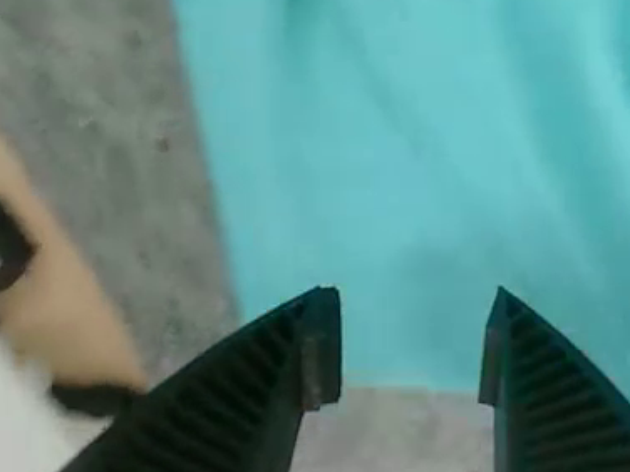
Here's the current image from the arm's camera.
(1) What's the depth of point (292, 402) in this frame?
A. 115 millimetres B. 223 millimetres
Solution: A. 115 millimetres
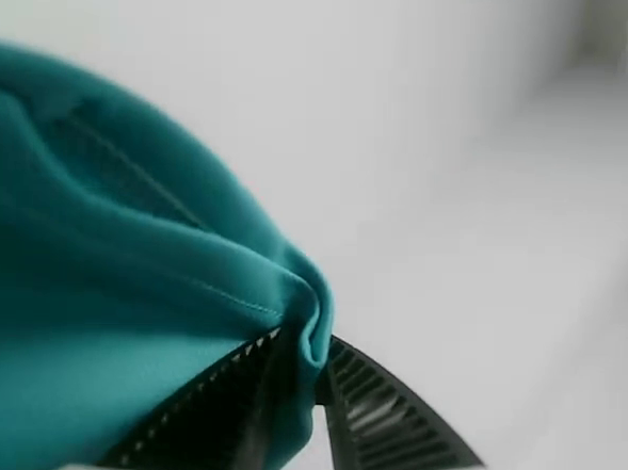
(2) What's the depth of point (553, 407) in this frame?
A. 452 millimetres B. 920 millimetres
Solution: A. 452 millimetres
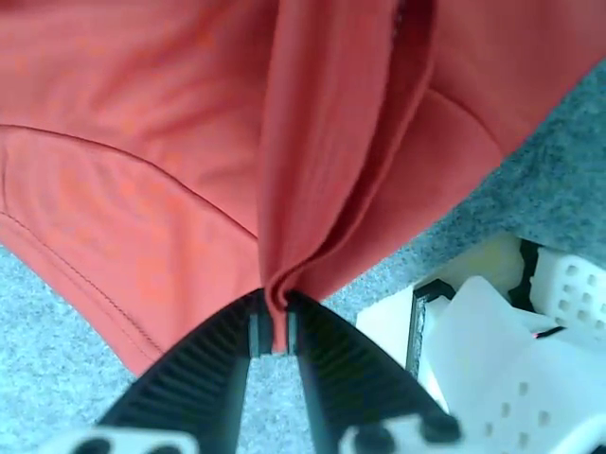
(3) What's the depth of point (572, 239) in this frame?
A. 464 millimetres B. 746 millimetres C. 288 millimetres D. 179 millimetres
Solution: D. 179 millimetres
